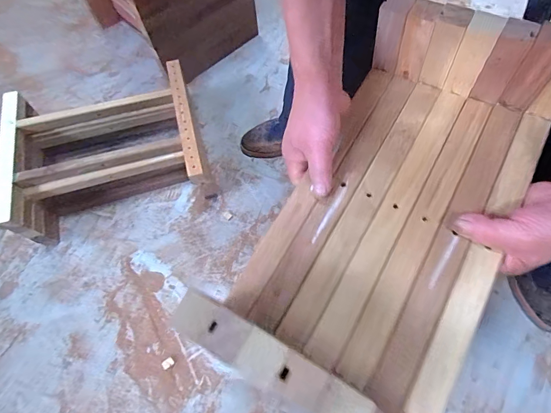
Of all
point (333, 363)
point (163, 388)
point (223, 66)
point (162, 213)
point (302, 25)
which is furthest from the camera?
point (223, 66)

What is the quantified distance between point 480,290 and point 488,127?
0.182 meters

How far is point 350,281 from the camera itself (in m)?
0.332

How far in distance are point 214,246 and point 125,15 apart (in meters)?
0.750

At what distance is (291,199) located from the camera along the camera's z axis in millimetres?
381

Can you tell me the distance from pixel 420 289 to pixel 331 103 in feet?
0.657

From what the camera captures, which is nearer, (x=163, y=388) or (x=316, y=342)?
(x=316, y=342)

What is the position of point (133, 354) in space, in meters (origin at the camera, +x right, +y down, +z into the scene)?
(-0.273, 0.287, 0.717)

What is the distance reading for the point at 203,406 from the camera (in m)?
0.670

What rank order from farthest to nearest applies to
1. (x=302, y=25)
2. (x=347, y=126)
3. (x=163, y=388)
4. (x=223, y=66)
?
(x=223, y=66) → (x=163, y=388) → (x=347, y=126) → (x=302, y=25)

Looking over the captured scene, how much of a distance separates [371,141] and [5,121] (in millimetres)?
781

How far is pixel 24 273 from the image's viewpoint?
787 millimetres

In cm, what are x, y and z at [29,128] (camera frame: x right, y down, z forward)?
(-53.0, -17.1, 79.0)

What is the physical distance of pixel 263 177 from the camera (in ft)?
2.826

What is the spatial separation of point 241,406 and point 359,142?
21.40 inches

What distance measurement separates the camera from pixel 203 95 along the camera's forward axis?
96.0 cm

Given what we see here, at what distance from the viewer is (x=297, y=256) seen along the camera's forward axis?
35.5 cm

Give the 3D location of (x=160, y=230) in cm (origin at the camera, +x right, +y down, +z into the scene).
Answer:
(-25.7, 5.3, 82.1)

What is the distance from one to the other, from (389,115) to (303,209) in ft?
0.509

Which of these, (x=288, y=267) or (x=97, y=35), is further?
(x=97, y=35)

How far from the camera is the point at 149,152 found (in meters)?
0.738

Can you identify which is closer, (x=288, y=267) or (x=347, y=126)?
(x=288, y=267)

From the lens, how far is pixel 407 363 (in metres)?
0.294
